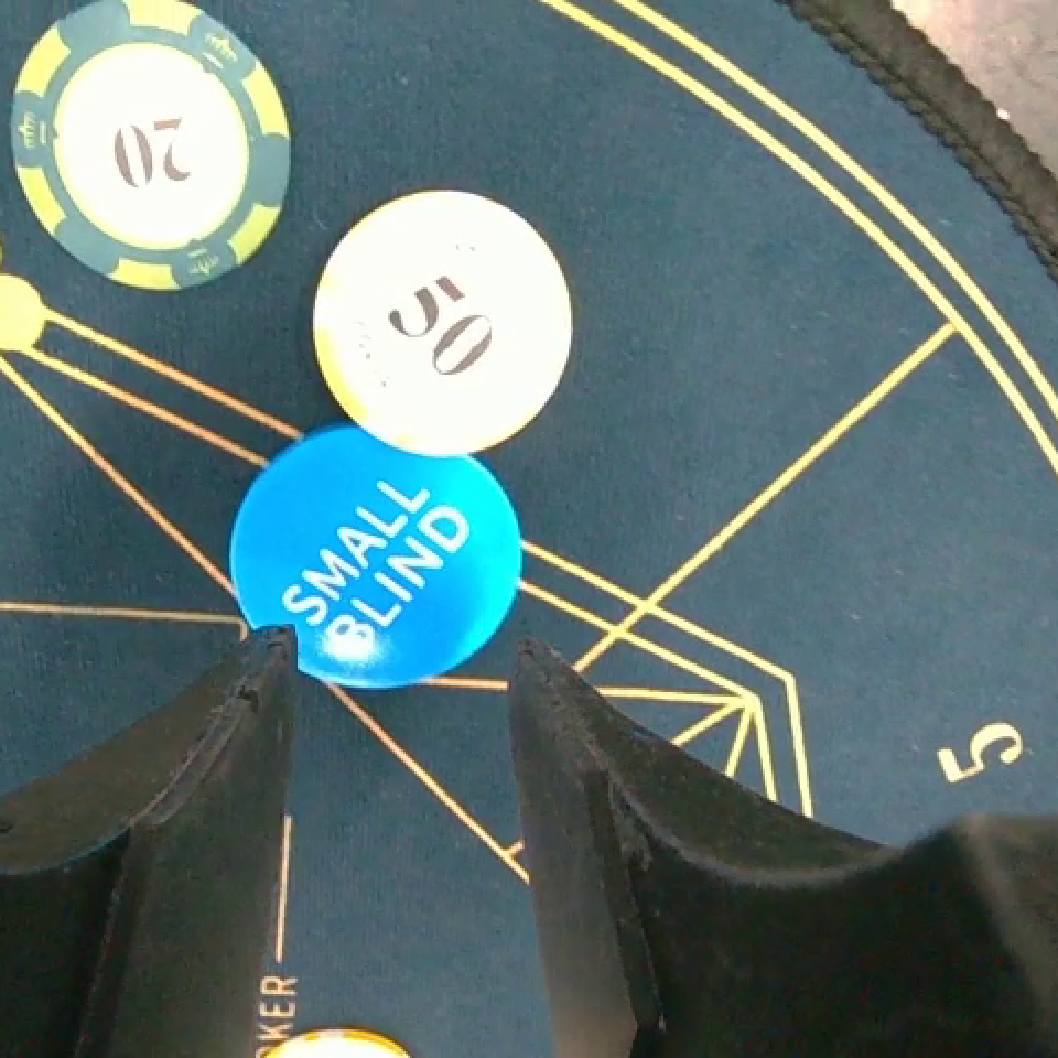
[request] Ignore everything else; how wide is the blue button disc located at [373, 549], in centimeters?
[reply] approximately 5.0 centimeters
[request] Ignore everything else; how wide is the yellow chip located at [439, 303], in centimeters?
[reply] approximately 4.1 centimeters
[request] What depth would a depth sensor at the camera report for the yellow chip located at [439, 303], in centimeters?
[reply] approximately 14.8 centimeters
[request] Of the green-edged chip located at [153, 148] and the blue button disc located at [373, 549], which lies nearer to the camera?
[reply] the green-edged chip
